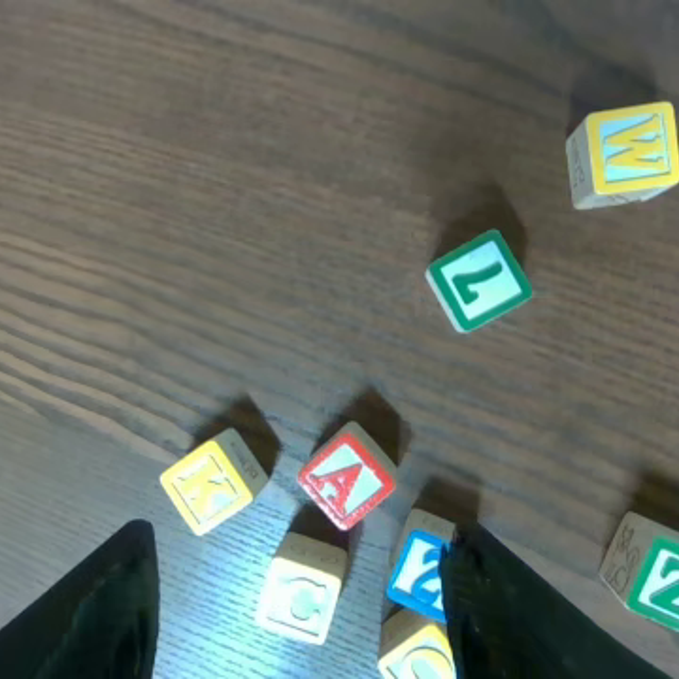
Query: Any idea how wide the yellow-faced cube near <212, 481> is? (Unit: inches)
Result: ~1.6in.
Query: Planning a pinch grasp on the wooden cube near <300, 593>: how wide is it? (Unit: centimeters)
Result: ~2.9cm.
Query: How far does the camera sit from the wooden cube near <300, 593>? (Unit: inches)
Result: ~9.6in.
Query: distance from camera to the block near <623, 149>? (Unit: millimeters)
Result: ~221mm.
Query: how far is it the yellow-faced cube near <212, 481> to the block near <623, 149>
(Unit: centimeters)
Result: ~20.1cm.
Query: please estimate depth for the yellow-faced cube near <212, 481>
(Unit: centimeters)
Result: ~25.0cm.
